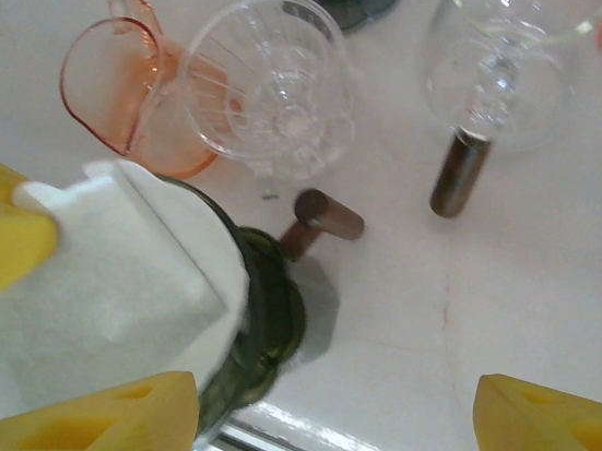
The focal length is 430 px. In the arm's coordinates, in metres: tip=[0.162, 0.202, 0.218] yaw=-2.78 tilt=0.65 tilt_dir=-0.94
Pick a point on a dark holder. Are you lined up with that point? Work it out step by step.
Dark holder: at (355, 1)
Going straight down, the gripper lands at: (394, 337)
Offset right in the picture ≈ -0.023 m
Offset up in the picture ≈ 0.253 m
Picture right, in the arm's axes = (cos(yaw), sin(yaw)) = (cos(-2.78), sin(-2.78)) = (-0.935, -0.354)
Picture up, in the arm's axes = (-sin(yaw), cos(yaw)) = (0.354, -0.935)
Move = offset right × picture right + offset up × picture up = -0.023 × (-0.935, -0.354) + 0.253 × (0.354, -0.935) = (0.111, -0.228) m
New position = tip + move = (0.162, 0.202) + (0.111, -0.228) = (0.273, -0.026) m
Distance to move = √(0.111² + (-0.228)²) = 0.254 m
Lined up (within 0.02 m)? 0.254 ≥ 0.02, so no
